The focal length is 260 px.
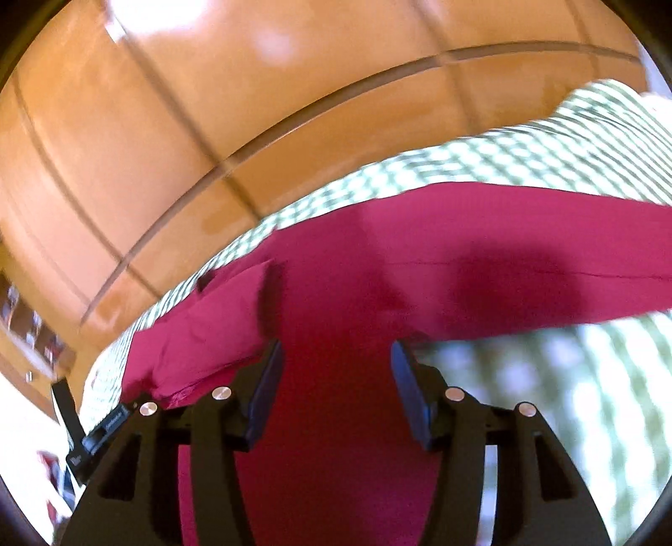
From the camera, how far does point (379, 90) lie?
0.925 feet

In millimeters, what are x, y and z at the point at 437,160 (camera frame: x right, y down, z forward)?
(124, -140, 265)

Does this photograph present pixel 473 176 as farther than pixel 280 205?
No

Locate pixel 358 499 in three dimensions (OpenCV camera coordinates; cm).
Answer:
(1.5, 12.5, 10.7)

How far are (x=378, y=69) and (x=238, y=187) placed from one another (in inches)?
11.19

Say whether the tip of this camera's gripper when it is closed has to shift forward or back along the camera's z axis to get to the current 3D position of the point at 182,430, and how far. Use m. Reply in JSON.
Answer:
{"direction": "back", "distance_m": 0.067}

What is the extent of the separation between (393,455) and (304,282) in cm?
16.6

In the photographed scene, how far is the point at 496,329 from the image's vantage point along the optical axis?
128mm

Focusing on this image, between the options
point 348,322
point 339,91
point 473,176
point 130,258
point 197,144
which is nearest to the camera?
point 348,322

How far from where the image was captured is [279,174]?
0.376 metres

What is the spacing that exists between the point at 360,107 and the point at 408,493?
0.407 meters

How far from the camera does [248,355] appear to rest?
224 mm

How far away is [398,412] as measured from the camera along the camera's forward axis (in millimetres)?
133

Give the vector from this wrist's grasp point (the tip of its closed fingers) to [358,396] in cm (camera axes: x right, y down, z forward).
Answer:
(1.5, 3.7, 2.3)

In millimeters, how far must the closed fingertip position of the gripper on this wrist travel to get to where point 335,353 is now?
54

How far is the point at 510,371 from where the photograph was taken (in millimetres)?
113

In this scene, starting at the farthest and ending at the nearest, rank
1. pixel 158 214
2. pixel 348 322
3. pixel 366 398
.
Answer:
pixel 158 214 → pixel 348 322 → pixel 366 398

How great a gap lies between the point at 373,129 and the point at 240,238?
0.908 ft

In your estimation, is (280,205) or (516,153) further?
(280,205)

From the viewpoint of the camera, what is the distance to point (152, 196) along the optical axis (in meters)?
0.383

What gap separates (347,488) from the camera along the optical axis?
0.114 m

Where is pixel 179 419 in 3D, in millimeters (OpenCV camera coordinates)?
(-52, 48, 67)

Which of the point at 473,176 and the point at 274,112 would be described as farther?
the point at 274,112

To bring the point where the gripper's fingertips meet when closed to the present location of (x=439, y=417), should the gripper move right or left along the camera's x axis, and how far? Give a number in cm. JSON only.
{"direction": "right", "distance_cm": 3.3}

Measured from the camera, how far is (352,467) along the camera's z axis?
0.123 meters

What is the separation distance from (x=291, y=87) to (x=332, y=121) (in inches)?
3.10

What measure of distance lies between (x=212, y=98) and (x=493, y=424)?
44.0cm
